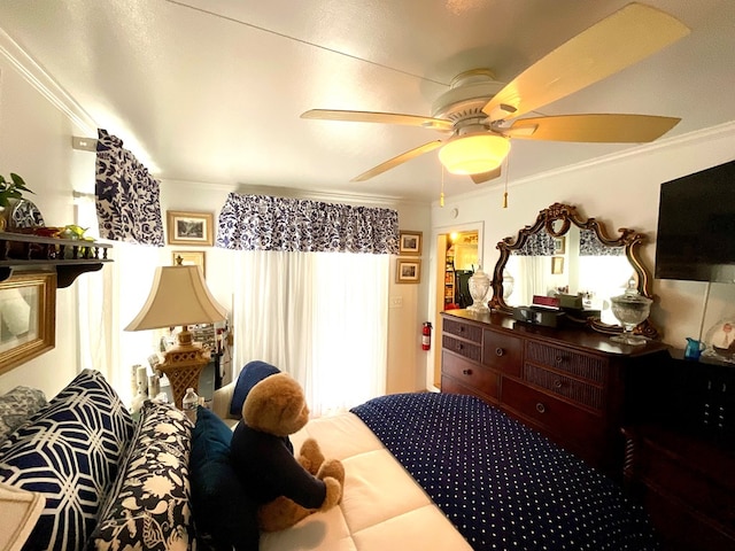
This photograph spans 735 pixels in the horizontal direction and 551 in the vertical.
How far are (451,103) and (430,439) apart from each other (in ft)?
4.71

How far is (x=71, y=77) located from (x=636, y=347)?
300 cm

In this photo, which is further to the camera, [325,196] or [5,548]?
[325,196]

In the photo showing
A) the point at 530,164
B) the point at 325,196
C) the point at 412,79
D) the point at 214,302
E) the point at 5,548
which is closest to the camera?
the point at 5,548

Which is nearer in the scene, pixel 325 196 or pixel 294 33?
pixel 294 33

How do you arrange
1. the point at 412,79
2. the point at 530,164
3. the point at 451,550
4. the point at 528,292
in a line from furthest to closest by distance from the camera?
the point at 528,292, the point at 530,164, the point at 412,79, the point at 451,550

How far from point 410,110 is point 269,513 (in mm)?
1696

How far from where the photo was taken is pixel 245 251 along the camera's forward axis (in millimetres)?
2844

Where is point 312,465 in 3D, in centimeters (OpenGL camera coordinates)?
(-23, -79, -125)

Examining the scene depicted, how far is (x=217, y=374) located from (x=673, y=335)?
3.25m

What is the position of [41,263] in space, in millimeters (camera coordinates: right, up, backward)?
(-888, 33, -822)

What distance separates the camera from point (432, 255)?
3686mm

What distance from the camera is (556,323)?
2.14 meters

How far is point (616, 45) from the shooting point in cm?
65

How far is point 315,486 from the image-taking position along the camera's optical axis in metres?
1.02

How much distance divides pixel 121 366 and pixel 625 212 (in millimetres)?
3442

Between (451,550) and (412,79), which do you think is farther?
(412,79)

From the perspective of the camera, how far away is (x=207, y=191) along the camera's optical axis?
279 cm

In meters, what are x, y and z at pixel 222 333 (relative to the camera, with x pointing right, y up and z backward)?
(-1.33, -0.53, -2.75)

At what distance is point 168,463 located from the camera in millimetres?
854

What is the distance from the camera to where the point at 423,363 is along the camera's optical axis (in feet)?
12.4

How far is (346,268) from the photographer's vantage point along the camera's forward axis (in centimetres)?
328

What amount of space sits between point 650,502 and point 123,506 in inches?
83.4
